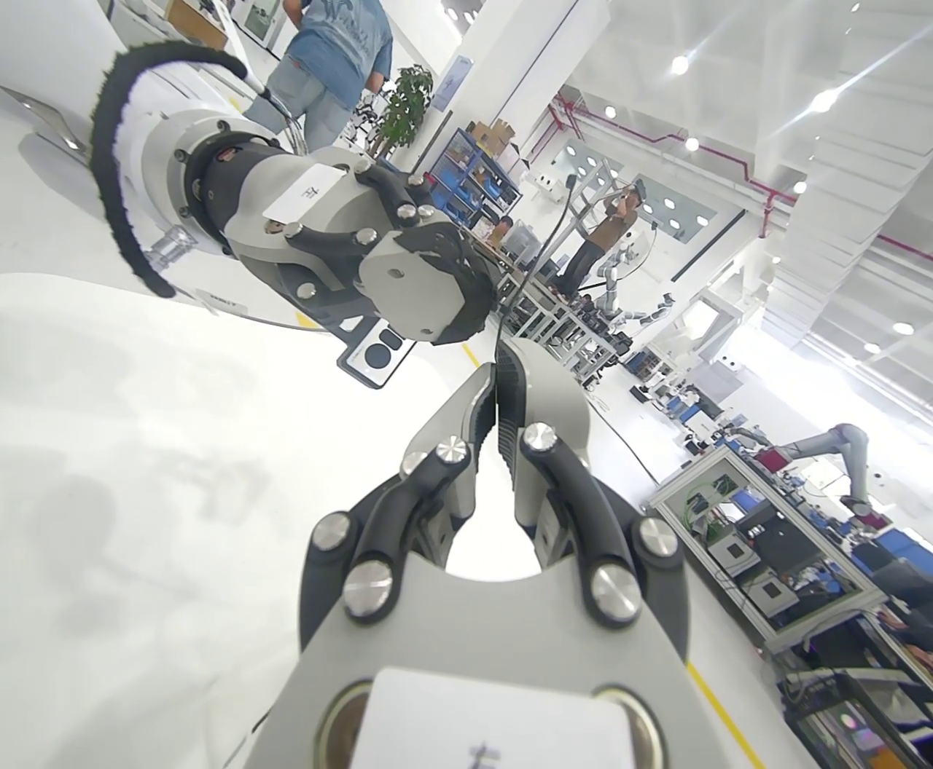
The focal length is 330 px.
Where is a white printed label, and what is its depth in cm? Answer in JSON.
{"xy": [312, 185], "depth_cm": 14.9}
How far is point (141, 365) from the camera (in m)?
0.338
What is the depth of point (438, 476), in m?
0.078
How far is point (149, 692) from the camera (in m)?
0.198
